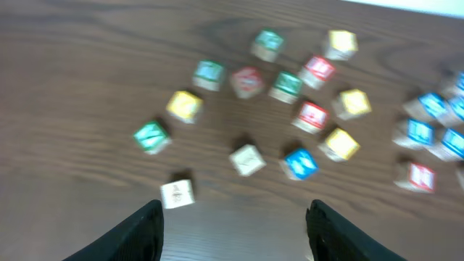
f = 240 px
Horizontally in the camera view, the space between the plain-topped cube at (286,89) and the yellow-topped cube at (184,105) lies on which side of the plain-topped cube at (286,89), left or right?
left

With x counting up from the image's left edge, would assigning the yellow-topped cube at (184,105)'s x to the plain-topped cube at (286,89) by mistake give an x that is too small or too large?
too small

